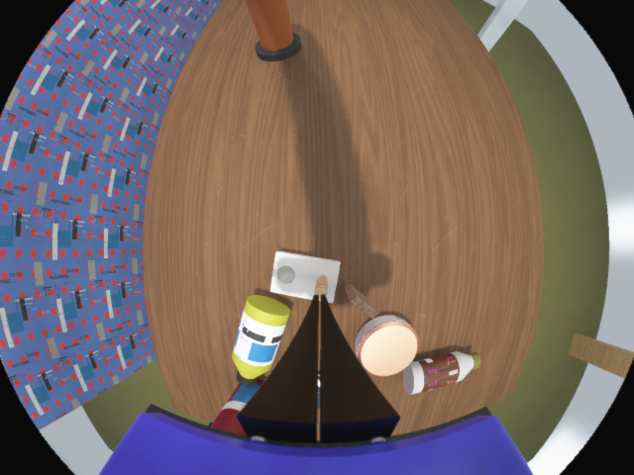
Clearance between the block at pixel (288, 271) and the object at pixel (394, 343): 5.9 cm
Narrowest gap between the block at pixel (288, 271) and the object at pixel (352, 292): 1.3 cm
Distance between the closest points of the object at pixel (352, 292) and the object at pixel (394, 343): 2.8 cm
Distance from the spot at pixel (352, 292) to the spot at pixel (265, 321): 10.2 cm
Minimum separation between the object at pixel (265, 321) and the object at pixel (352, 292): 7.3 cm
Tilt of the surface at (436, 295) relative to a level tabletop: 0°
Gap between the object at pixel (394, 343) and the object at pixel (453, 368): 0.6 cm
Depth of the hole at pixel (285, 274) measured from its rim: 0.9 cm
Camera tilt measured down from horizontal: 87°
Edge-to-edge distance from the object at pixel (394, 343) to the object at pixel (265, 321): 9.6 cm
